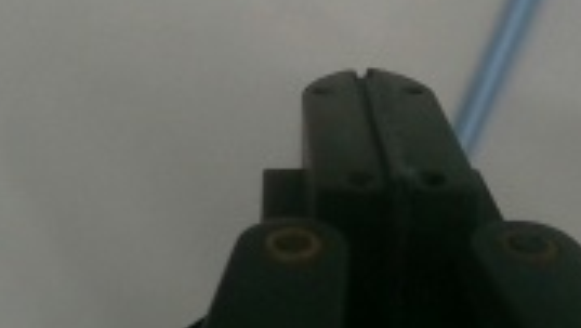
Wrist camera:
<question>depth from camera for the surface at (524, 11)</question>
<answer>0.135 m</answer>
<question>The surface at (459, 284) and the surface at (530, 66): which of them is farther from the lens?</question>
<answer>the surface at (530, 66)</answer>
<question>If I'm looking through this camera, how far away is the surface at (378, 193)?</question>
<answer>0.072 m</answer>
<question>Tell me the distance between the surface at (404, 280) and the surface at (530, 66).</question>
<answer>0.075 m</answer>
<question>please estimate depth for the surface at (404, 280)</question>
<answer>0.074 m</answer>
